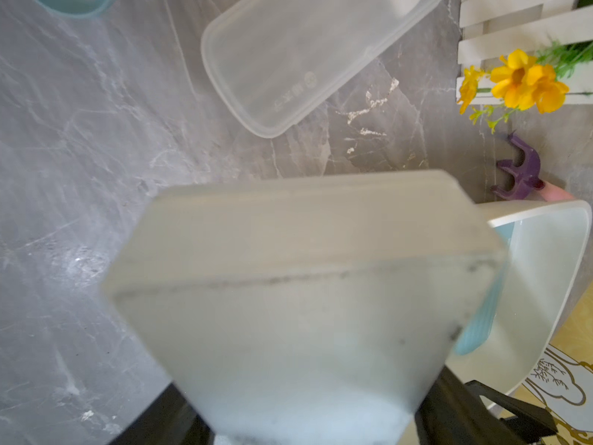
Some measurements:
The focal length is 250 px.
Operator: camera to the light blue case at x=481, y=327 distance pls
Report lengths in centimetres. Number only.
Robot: 37.9
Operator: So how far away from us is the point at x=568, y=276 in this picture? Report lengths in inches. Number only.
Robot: 12.1
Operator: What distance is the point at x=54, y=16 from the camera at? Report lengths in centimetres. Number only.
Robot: 14.0
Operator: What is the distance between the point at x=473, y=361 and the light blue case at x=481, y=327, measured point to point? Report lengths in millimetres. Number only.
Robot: 53
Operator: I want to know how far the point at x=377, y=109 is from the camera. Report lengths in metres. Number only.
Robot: 0.222
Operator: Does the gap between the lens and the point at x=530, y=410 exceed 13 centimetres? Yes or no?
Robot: yes
